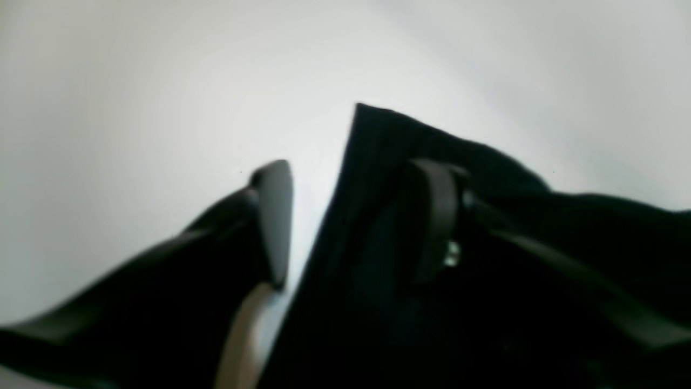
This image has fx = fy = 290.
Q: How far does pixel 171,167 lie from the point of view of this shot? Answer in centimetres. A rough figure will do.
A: Approximately 12 cm
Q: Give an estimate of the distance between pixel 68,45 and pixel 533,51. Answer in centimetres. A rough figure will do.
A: Approximately 22 cm
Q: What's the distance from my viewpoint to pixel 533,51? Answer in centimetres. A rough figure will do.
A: Approximately 13 cm
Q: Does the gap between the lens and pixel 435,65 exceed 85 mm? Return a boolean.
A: True
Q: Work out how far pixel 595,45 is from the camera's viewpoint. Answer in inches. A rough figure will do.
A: Approximately 5 in
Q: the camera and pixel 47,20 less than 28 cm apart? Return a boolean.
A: True
